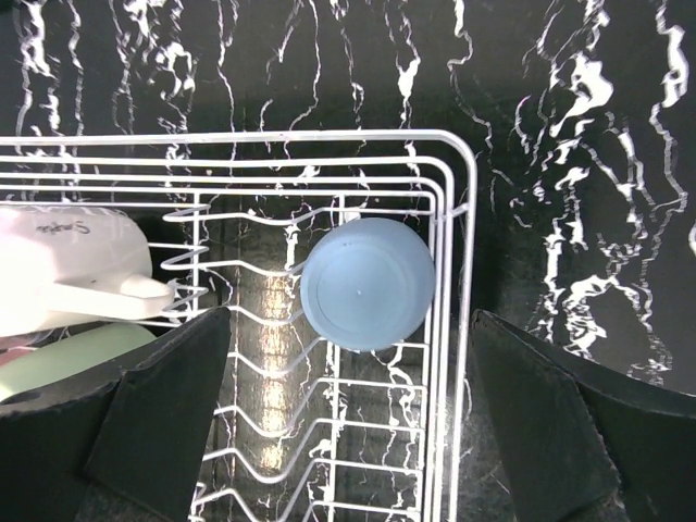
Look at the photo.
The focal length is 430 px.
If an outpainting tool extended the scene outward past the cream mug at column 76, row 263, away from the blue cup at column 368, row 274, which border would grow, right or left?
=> Left
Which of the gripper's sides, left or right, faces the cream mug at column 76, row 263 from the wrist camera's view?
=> Left
